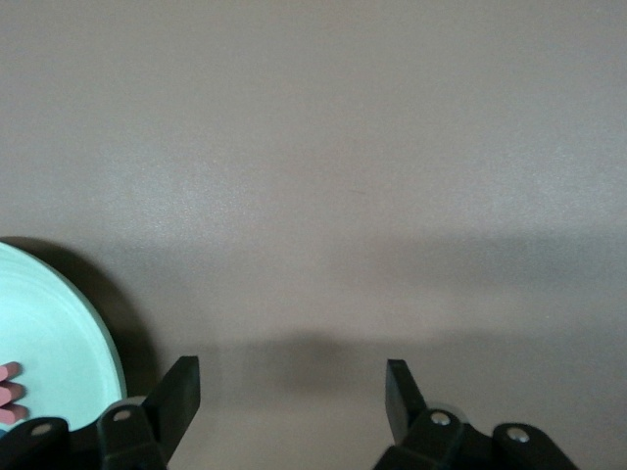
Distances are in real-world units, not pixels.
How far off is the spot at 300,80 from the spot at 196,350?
They're about 17.1 cm apart.
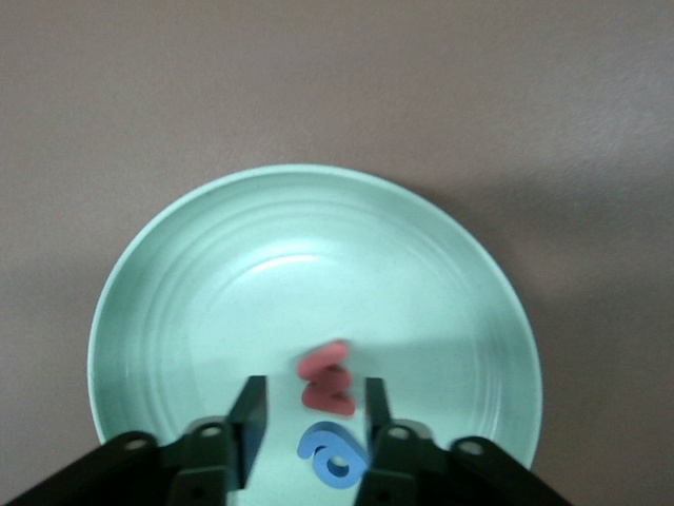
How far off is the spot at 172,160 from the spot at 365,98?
They're about 9.7 cm apart.
